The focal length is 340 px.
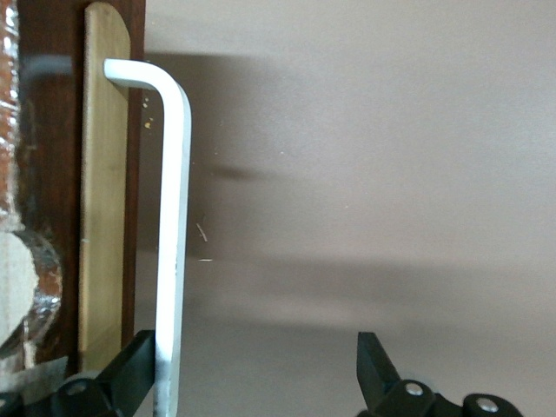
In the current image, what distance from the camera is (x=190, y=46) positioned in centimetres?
27.0

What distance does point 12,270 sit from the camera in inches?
4.26

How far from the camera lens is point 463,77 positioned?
0.259 m

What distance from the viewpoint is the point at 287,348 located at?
29.0cm

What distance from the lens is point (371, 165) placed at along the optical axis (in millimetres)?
270

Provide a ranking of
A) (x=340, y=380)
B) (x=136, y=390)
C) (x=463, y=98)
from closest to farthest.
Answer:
(x=136, y=390), (x=463, y=98), (x=340, y=380)

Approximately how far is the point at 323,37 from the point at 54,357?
0.864 ft

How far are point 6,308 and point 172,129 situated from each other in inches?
3.23

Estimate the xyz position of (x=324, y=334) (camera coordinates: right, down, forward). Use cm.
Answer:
(3.7, 10.5, 28.7)

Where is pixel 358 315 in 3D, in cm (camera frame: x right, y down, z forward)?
(6.5, 8.7, 28.3)

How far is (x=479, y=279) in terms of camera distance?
273mm

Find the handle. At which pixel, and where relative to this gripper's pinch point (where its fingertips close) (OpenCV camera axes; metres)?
(175, 218), offset (-0.032, -0.060, -0.030)

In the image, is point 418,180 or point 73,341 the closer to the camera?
point 73,341

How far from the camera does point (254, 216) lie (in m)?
0.281

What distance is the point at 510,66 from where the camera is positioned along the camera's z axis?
0.256 meters

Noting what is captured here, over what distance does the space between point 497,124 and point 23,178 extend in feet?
0.986

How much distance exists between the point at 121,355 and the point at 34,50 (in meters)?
0.110
